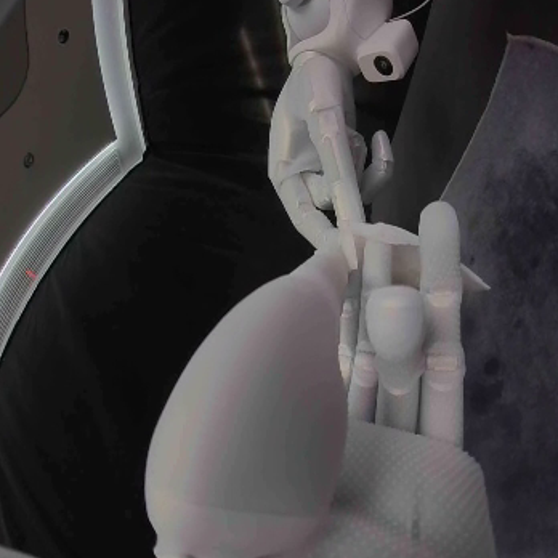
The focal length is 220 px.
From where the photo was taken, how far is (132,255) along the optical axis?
92.8 centimetres

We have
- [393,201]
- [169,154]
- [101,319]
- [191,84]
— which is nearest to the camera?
[393,201]

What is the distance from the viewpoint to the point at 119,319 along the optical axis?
31.23 inches

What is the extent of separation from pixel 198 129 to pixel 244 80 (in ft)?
1.170

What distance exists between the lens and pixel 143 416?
652mm

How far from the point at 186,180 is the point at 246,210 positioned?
0.397m

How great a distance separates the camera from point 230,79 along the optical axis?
0.957m

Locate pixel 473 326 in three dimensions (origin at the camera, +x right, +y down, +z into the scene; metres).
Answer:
(0.172, 0.029, 0.142)

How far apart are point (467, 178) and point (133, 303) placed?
1.076 meters

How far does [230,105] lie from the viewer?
3.406 feet

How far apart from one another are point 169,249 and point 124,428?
2.134 ft

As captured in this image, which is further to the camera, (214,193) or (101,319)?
(214,193)

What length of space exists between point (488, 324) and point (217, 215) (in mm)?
1118

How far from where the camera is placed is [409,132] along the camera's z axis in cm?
40.1

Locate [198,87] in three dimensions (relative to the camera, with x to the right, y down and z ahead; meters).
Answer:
(-0.446, -0.835, 0.991)

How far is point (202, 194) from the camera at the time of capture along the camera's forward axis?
1.132 metres

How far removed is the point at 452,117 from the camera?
0.218 meters

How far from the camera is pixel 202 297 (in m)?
0.887

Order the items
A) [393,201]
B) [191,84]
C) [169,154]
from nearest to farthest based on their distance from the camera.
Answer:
[393,201] → [191,84] → [169,154]

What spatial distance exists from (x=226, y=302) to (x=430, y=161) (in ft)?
2.592

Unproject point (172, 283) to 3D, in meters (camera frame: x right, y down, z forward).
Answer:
(-0.467, 0.006, 0.899)

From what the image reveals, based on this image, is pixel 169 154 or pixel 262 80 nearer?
pixel 262 80

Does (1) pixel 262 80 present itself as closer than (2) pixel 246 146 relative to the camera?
Yes
